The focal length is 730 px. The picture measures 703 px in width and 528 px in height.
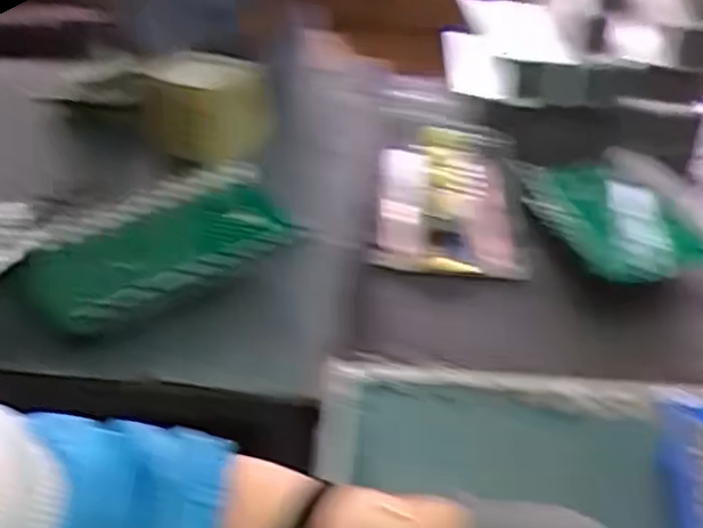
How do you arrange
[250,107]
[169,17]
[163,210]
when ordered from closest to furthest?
[163,210] < [250,107] < [169,17]

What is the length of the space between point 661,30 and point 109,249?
30.44 inches

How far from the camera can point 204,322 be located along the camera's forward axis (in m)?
0.664

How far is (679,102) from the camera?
1.009 meters

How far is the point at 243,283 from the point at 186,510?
1.124 feet

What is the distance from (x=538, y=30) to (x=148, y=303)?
0.757 meters

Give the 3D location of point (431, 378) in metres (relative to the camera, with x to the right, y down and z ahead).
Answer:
(0.070, 0.100, 0.638)

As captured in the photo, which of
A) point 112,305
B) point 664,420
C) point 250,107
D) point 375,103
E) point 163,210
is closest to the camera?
point 664,420

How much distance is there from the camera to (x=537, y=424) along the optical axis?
59.7 centimetres

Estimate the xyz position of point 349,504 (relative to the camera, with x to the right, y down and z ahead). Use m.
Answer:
(-0.001, 0.124, 0.375)

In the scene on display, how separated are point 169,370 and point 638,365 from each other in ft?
1.398

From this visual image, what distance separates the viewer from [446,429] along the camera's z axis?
60.5 centimetres

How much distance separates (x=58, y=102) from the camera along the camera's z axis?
100.8 centimetres

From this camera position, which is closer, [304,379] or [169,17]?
[304,379]

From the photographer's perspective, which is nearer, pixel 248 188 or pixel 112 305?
pixel 112 305

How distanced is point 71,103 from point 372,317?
57.0cm

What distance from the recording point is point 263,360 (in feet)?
2.082

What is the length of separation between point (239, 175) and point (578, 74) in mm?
470

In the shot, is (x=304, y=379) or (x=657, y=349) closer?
(x=304, y=379)

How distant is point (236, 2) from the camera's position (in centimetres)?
119.1

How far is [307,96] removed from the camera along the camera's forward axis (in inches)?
45.63

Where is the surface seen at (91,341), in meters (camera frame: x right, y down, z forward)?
(-0.229, 0.068, 0.641)

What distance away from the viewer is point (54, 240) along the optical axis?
28.09 inches
